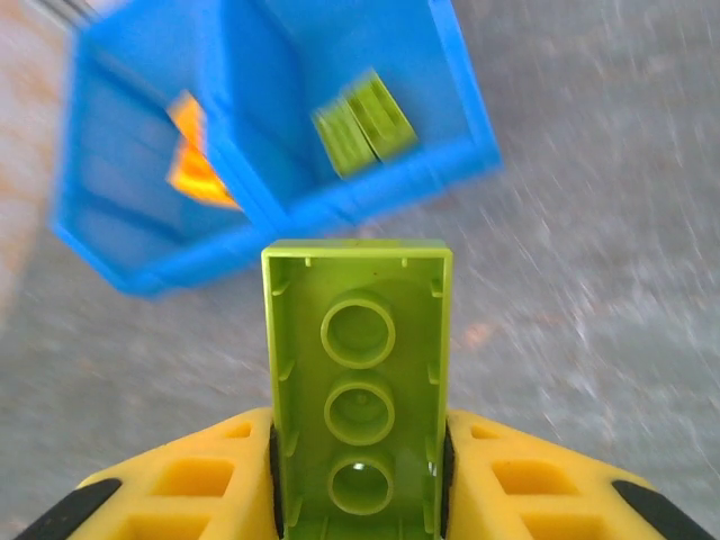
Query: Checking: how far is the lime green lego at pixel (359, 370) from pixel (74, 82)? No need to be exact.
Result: Straight line: 0.40m.
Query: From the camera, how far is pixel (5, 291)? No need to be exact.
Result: Somewhere near 0.58m.
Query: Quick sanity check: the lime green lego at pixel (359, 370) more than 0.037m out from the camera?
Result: Yep.
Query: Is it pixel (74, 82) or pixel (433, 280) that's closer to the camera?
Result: Pixel (433, 280) sits closer.
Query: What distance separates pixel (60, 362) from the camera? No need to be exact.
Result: The camera is 0.44m from pixel (60, 362).
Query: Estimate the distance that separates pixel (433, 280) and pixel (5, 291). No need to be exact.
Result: Around 0.70m.
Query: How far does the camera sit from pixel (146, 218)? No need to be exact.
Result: Its depth is about 0.38m.
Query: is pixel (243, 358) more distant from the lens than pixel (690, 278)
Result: Yep.
